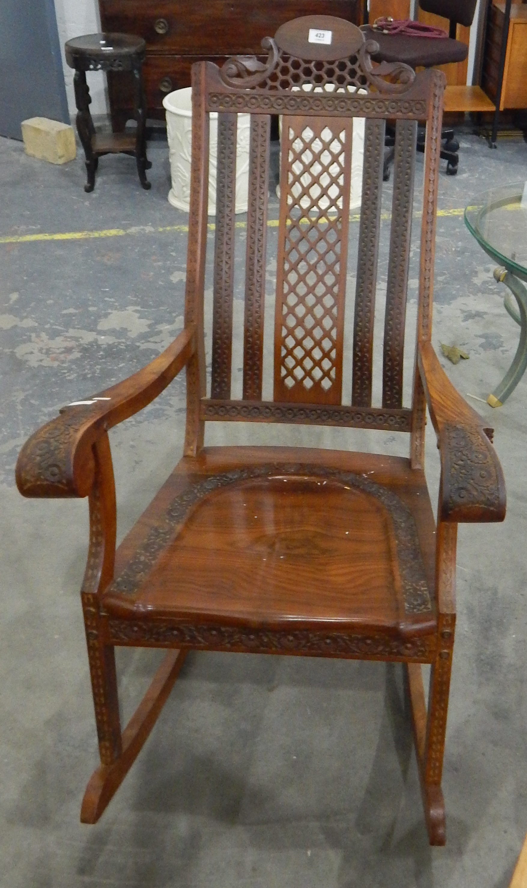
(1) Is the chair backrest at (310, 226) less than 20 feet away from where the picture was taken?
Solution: yes
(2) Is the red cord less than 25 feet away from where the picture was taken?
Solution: yes
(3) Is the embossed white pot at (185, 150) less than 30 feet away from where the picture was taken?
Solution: yes
